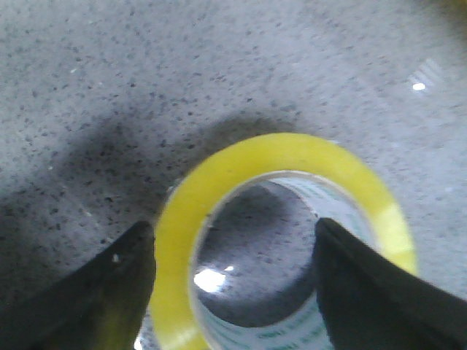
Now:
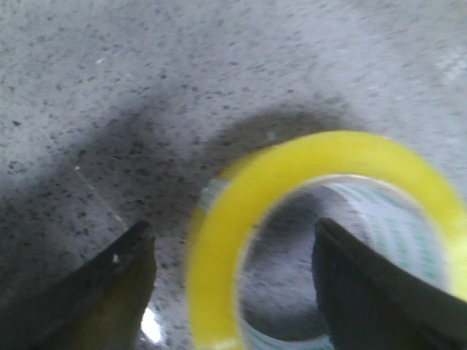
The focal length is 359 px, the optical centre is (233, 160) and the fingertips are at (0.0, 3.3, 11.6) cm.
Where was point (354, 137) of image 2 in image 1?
[297, 138]
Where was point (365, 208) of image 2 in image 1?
[314, 203]
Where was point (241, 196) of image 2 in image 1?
[197, 189]
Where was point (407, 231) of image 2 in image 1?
[347, 222]
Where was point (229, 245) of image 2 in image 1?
[186, 231]
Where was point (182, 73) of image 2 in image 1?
[149, 82]
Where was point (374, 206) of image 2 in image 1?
[320, 201]
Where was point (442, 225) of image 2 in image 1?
[373, 215]
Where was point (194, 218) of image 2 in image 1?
[158, 213]
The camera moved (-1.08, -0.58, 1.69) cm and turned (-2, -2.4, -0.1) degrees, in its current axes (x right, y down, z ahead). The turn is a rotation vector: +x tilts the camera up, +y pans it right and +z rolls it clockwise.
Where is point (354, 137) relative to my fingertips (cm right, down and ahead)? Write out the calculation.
In image 1: (297, 138)
Lens distortion: small
Corrected for the turn = (297, 138) rotated by (2, 2.4, 0.1) degrees = (313, 125)
Shift in x = 313 − 354 = -41 px
Pixels from centre = 313 − 233 = 80 px
Depth = (focal length × move right − pixels from centre × move ahead) / shift = (359 × (-1.08) − 80 × 1.69) / (-41) = (-387.72 − 135.2) / (-41) = -522.92 / (-41) = 12.8 cm
Right of the camera = (x − centre x) × depth / focal length = (354 − 233) × 12.8 / 359 = 4.3 cm
Down from the camera = (y − centre y) × depth / focal length = (137 − 160) × 12.8 / 359 = -0.8 cm
From the fingertips = (right, down, depth) − fingertips = (4.3, -0.8, 12.8) − (0.0, 3.3, 11.6) = (4.3, -4.1, 1.2) cm
Is that point where the fingertips would close? no
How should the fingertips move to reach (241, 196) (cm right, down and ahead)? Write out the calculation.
In image 1: (197, 189)
Lens distortion: small
Corrected for the turn = (197, 189) rotated by (2, 2.4, 0.1) degrees = (212, 176)
Shift in x = 212 − 241 = -29 px
Pixels from centre = 212 − 233 = -21 px
Depth = (focal length × move right − pixels from centre × move ahead) / shift = (359 × (-1.08) − (-21) × 1.69) / (-29) = (-387.72 − (-35.49)) / (-29) = -352.23 / (-29) = 12.1 cm
Right of the camera = (x − centre x) × depth / focal length = (241 − 233) × 12.1 / 359 = 0.3 cm
Down from the camera = (y − centre y) × depth / focal length = (196 − 160) × 12.1 / 359 = 1.2 cm
From the fingertips = (right, down, depth) − fingertips = (0.3, 1.2, 12.1) − (0.0, 3.3, 11.6) = (0.3, -2.1, 0.5) cm
Is that point where the fingertips would close? no
